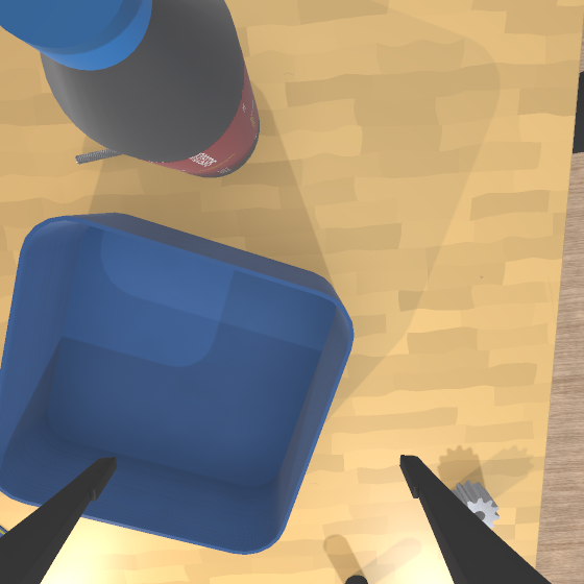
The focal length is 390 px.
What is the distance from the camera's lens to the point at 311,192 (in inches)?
9.33

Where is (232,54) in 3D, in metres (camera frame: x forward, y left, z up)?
(0.116, 0.018, 0.070)

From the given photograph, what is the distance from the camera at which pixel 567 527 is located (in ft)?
3.829

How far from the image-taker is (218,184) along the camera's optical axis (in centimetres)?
23.5

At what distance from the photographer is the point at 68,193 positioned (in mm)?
234

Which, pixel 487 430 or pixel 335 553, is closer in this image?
pixel 487 430

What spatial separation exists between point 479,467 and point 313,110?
267mm

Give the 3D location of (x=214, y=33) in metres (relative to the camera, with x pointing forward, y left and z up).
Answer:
(0.108, 0.021, 0.071)

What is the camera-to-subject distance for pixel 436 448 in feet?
0.913

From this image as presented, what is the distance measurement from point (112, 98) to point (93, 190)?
0.152 meters

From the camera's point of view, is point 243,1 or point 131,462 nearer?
point 243,1

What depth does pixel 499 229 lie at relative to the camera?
0.245 meters

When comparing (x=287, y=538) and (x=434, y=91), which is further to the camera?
(x=287, y=538)

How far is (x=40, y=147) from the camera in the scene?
0.228 meters

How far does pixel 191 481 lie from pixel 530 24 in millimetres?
345

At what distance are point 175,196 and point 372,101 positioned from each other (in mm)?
128

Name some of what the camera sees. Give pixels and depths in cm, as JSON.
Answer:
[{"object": "bolt", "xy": [96, 155], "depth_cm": 22.4}, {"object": "bottle", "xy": [155, 84], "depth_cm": 10.0}, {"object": "bin", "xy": [167, 378], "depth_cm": 25.8}, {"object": "gear", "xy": [478, 502], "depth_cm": 26.8}]

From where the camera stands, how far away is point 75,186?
0.764ft
